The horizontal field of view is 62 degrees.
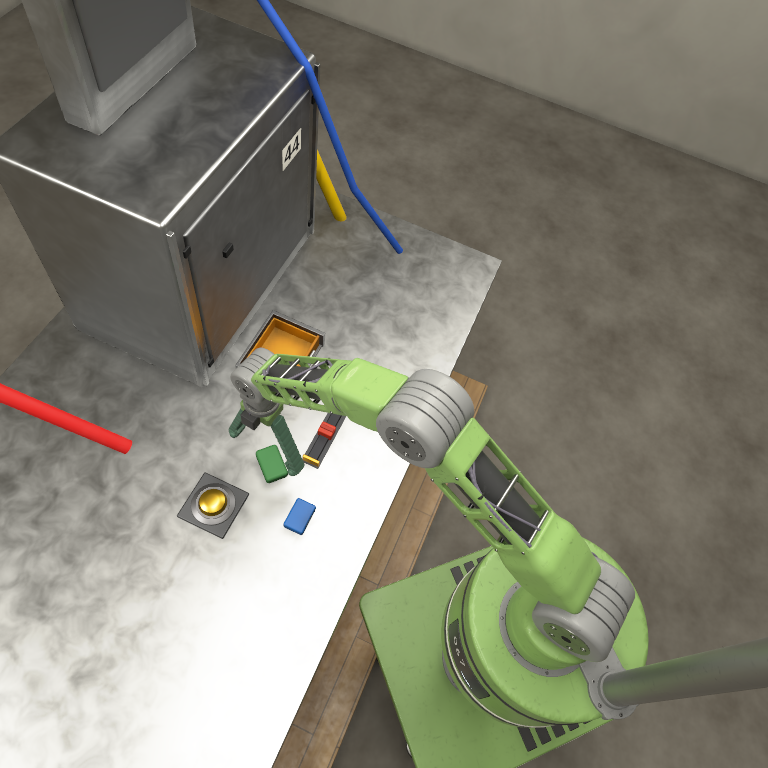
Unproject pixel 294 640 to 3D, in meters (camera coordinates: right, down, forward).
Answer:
(-0.189, 0.542, 1.343)

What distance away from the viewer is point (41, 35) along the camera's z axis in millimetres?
1046

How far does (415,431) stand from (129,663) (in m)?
0.878

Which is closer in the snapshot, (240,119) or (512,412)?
(240,119)

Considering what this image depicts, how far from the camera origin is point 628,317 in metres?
3.013

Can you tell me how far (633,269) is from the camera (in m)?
3.172

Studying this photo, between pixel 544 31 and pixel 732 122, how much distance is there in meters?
1.132

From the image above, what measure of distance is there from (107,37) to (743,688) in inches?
53.95

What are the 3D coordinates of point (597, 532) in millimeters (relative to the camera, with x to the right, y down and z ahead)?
(824, 573, 2456)

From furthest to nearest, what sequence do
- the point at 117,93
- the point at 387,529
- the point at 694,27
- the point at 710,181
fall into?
the point at 710,181 → the point at 694,27 → the point at 387,529 → the point at 117,93

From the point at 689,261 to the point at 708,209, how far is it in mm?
441

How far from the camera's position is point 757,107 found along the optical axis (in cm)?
333.5

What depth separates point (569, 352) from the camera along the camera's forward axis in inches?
112.91

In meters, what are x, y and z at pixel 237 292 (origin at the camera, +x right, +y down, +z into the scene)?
(-0.352, -0.220, 1.528)

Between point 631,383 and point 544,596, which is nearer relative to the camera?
point 544,596

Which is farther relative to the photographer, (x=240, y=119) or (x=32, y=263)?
(x=32, y=263)

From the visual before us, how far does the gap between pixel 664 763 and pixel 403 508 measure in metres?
1.186

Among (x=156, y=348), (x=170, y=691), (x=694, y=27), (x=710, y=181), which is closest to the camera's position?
(x=170, y=691)

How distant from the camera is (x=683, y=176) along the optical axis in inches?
140.77

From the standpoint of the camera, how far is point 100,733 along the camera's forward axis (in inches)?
48.01

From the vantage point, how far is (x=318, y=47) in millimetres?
3753

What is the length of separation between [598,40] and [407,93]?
1054mm

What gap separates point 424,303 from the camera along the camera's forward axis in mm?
1830
